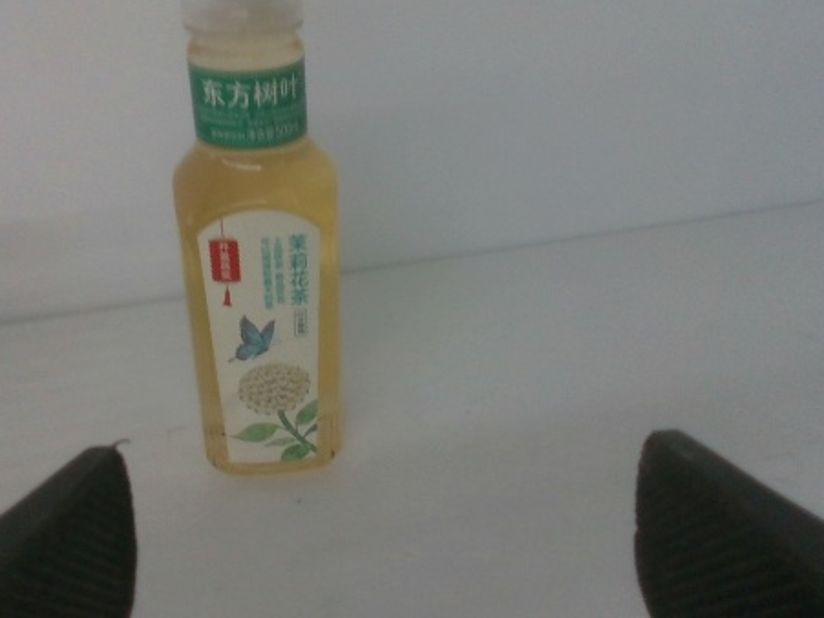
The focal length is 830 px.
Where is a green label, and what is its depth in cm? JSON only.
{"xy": [247, 103], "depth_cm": 28.3}
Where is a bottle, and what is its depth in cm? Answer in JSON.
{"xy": [254, 181], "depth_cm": 29.3}
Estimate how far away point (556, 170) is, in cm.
51.4
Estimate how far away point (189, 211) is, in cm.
30.0
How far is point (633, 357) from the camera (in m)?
0.432
